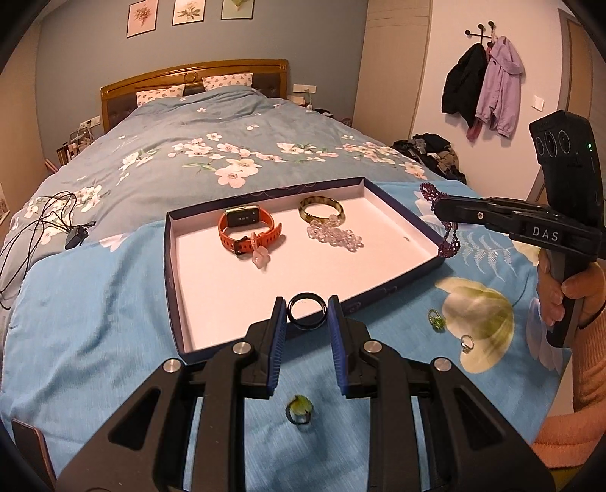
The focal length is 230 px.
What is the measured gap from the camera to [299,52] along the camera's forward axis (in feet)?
5.585

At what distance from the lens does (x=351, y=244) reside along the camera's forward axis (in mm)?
273

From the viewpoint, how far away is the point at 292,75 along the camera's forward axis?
1.859m

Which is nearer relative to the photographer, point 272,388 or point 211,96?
point 272,388

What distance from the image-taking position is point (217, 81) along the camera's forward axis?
1473mm

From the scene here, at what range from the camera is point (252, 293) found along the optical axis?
8.21 inches

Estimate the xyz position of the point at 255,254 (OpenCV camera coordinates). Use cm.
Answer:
(-5.1, 1.1, 23.2)

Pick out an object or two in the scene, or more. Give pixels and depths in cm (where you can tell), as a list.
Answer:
- shallow box (172, 265): 20.5 cm
- black ring (306, 311)
- blue cloth (95, 322)

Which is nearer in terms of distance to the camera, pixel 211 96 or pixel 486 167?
pixel 486 167

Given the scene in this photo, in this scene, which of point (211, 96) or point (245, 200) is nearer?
point (245, 200)

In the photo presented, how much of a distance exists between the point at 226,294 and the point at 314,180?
397mm

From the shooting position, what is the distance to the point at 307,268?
23.8 centimetres

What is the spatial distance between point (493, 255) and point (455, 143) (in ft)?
5.208

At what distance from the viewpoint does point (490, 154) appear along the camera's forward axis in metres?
1.135

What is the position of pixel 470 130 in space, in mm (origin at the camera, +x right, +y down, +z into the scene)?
(1155, -792, 1183)

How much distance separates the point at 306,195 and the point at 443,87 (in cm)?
183.5

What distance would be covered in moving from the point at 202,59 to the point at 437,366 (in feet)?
7.744

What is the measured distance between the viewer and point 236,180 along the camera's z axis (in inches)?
19.25
